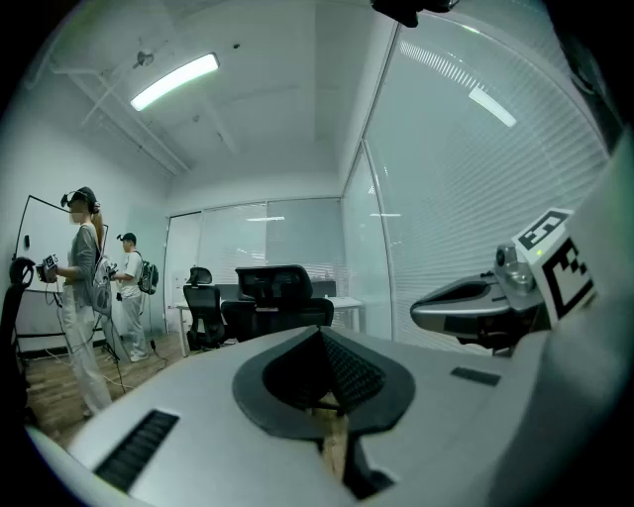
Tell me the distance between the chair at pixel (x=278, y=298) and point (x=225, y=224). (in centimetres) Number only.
238.1
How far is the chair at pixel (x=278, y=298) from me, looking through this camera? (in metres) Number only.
0.619
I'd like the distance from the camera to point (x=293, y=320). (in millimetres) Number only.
623
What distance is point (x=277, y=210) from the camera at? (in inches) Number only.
96.8
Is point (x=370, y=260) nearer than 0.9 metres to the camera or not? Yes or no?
No.
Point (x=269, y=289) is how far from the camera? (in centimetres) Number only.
61.4
